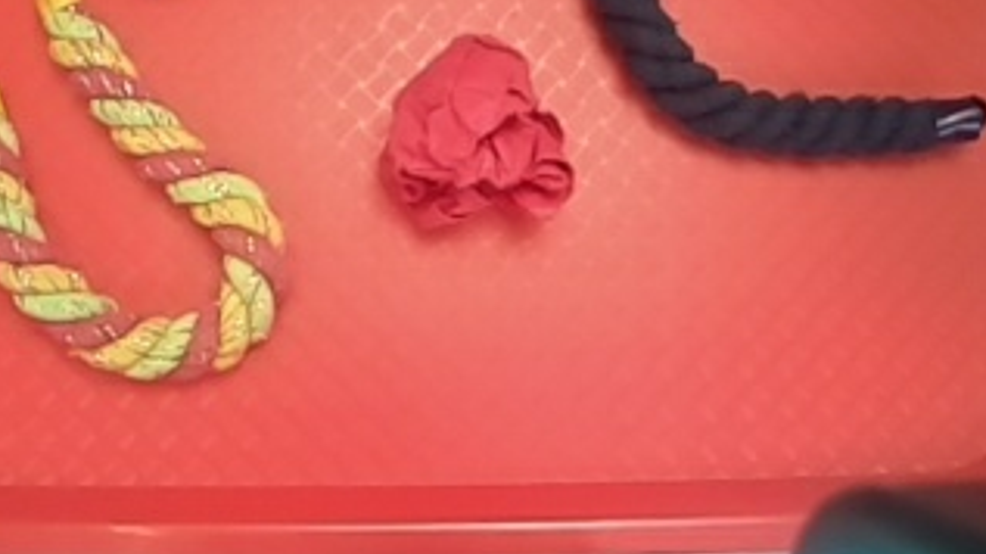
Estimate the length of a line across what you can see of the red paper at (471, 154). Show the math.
Real span ≈ 4.9 cm
Edges: (427, 66), (504, 219)
Span in pixels = √((504 − 427)² + (219 − 66)²) = 171 px
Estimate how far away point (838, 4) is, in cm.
30.5
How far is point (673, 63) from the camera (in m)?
0.281
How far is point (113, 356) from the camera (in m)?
0.276
